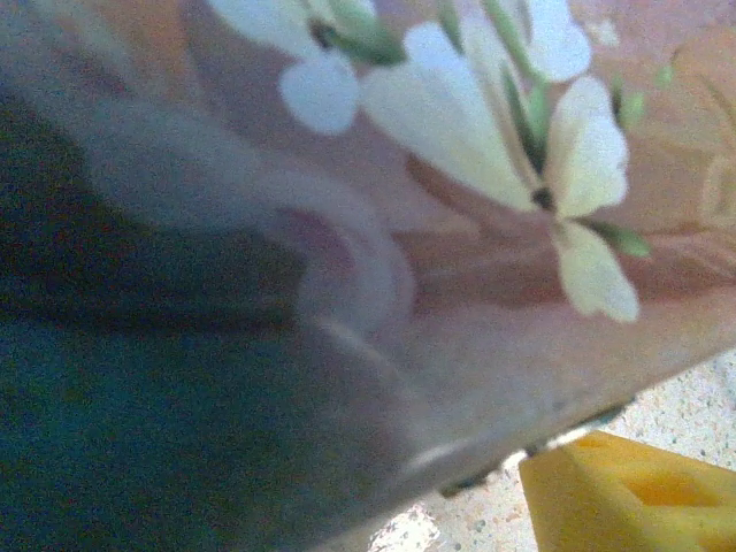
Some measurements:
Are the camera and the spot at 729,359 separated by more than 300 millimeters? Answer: No
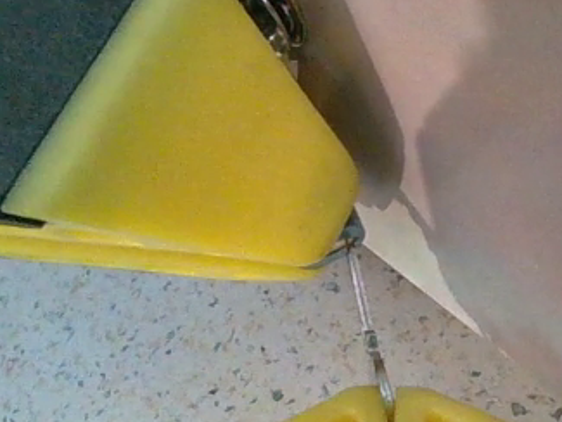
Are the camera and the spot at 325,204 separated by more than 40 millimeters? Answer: Yes
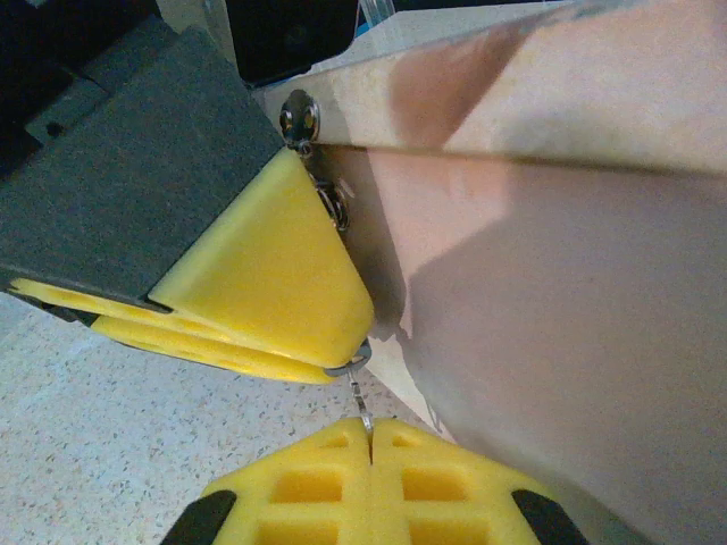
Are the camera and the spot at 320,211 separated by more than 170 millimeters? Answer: No
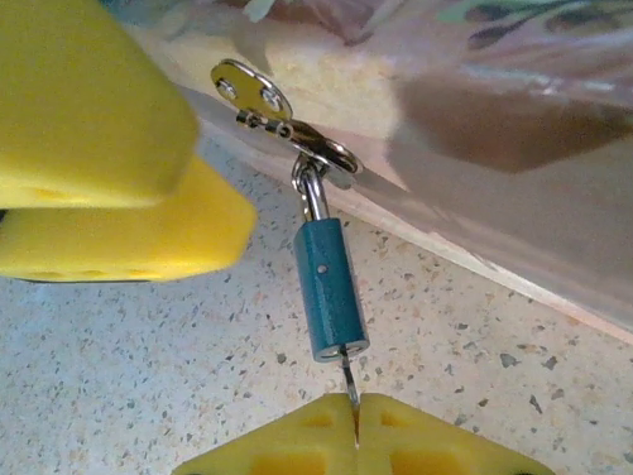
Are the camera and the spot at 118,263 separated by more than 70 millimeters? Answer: Yes
